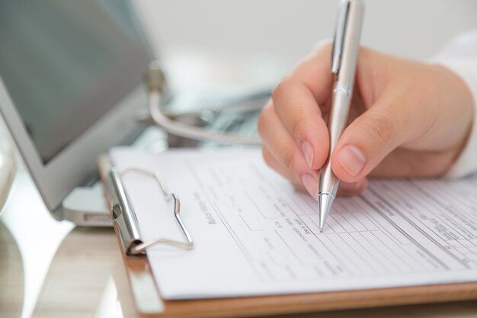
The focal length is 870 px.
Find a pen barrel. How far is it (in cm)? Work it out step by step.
Position in the image: (334, 136)
Endpoints: (325, 192), (337, 82)
Apparent span = sqrt((337 - 325)^2 + (192 - 82)^2) = 111 px
Physical span ≈ 5.2 cm
Distance from the camera = focal length * physical span / apparent span = 870 * 5.2 / 111 = 40.8 cm
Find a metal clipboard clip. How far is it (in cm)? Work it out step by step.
Position in the image: (131, 220)
Endpoints: (108, 174), (184, 248)
Apparent span = sqrt((184 - 108)^2 + (248 - 174)^2) = 106 px
Physical span ≈ 4.7 cm
Distance from the camera = focal length * physical span / apparent span = 870 * 4.7 / 106 = 38.6 cm
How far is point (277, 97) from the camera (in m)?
0.439
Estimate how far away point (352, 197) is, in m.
0.435
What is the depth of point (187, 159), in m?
0.492
